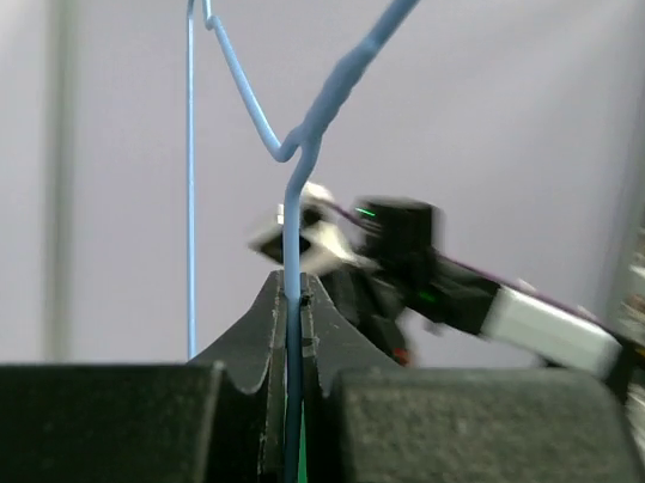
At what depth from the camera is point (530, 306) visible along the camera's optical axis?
1.526ft

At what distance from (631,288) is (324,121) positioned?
0.843 metres

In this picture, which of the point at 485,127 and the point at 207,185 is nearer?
the point at 485,127

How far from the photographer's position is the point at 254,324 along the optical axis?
0.102m

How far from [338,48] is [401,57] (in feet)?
0.353

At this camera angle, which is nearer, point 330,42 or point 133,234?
point 330,42

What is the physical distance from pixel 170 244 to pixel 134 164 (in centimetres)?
16.8

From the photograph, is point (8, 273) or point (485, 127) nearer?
point (485, 127)

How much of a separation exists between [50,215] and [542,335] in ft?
2.943

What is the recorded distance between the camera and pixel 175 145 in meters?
0.857

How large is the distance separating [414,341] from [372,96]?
435 mm

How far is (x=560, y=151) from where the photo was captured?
2.524 feet

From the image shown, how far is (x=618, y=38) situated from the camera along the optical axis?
2.397 feet

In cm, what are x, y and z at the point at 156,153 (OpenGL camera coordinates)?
(-31.5, 16.6, -86.5)

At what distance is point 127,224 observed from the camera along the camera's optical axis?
0.901 m

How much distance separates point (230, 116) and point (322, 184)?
206 mm

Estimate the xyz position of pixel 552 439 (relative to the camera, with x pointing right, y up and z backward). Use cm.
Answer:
(1.5, -1.3, -3.2)

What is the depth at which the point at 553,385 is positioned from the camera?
35mm

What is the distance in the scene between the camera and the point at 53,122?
0.882 meters

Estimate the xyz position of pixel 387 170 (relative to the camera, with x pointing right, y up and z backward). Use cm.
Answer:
(11.1, 12.4, -81.1)

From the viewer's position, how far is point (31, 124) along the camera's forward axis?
2.756 feet
